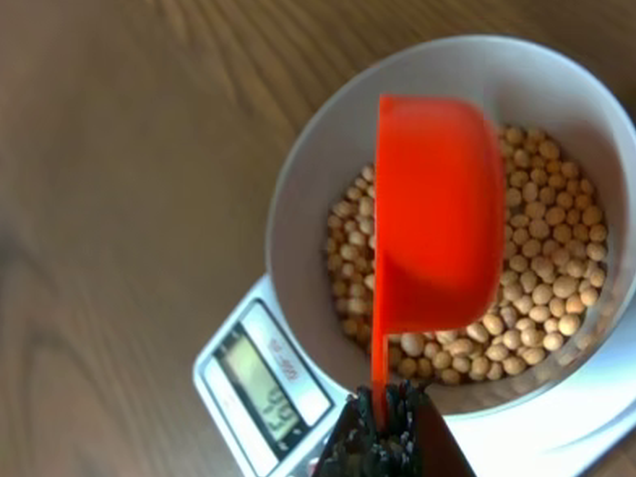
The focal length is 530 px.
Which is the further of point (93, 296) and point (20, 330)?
point (20, 330)

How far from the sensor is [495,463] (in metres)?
0.183

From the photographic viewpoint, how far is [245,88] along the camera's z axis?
13.30 inches

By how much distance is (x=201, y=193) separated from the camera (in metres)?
0.333

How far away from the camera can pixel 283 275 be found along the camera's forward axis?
0.183 m

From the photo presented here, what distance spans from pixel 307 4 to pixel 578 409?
27.6cm

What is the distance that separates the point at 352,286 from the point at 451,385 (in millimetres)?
49

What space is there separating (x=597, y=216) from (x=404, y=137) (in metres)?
0.084

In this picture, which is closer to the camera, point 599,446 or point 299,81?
point 599,446

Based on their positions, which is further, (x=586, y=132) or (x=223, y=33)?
(x=223, y=33)

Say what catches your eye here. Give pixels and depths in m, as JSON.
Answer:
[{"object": "red scoop", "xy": [438, 208], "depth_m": 0.116}]

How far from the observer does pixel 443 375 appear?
0.563 feet

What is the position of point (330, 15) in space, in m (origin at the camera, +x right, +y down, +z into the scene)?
(0.008, -0.133, 0.317)

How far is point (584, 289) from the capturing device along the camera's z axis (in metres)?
0.160

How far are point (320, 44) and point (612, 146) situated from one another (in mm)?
209

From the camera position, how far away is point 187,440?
0.947 ft

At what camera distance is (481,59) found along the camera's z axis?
6.61 inches

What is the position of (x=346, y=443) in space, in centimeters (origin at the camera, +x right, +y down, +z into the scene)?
(0.5, 3.2, 8.1)
